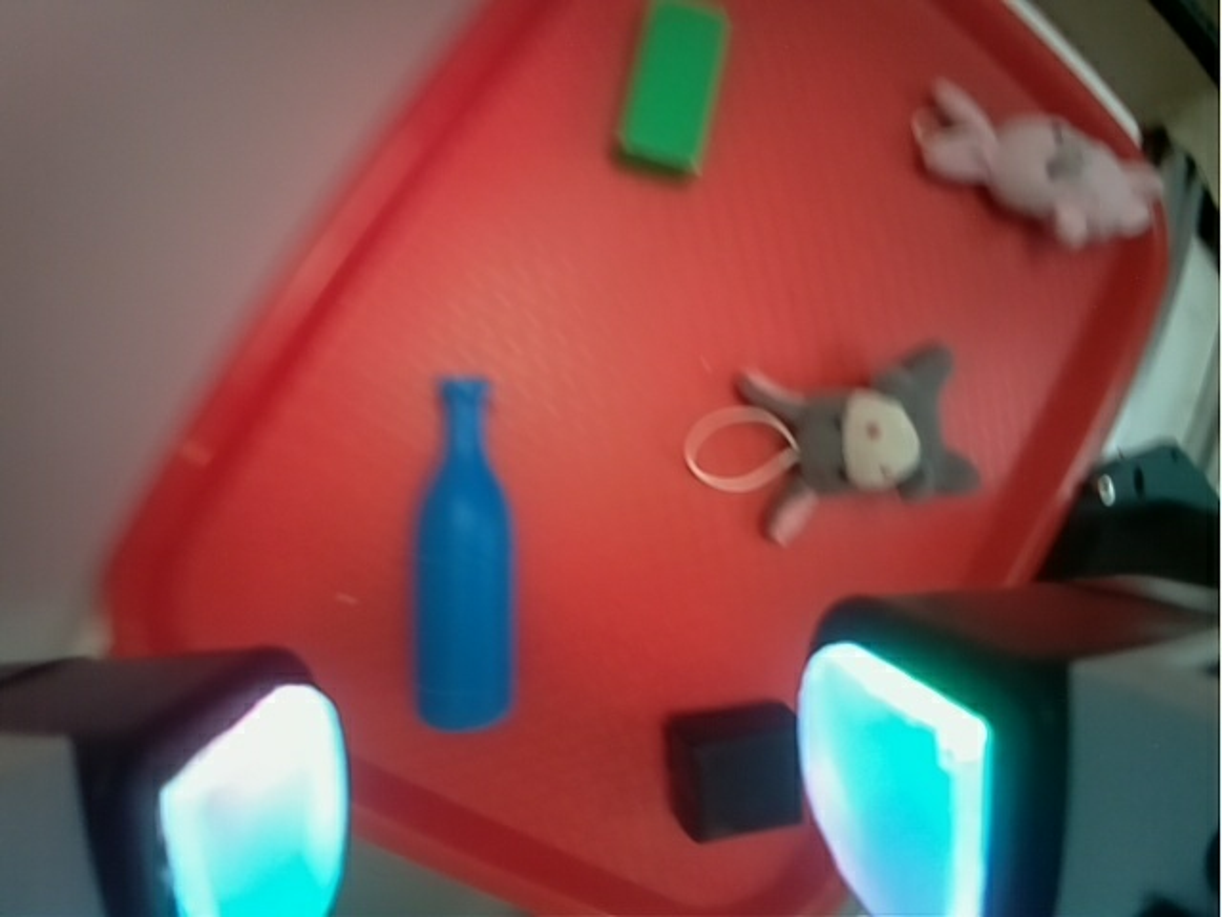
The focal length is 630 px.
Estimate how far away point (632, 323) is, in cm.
22.5
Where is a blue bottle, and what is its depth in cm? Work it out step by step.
Pixel: (466, 562)
Endpoints: (463, 377), (463, 730)
Apparent size = 730 − 377 = 353 px
True size ≈ 10.8 cm
Depth = focal length × true size ÷ apparent size = 630 × 10.8 ÷ 353 = 19.3 cm
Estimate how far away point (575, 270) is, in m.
0.220
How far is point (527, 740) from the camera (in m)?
0.224
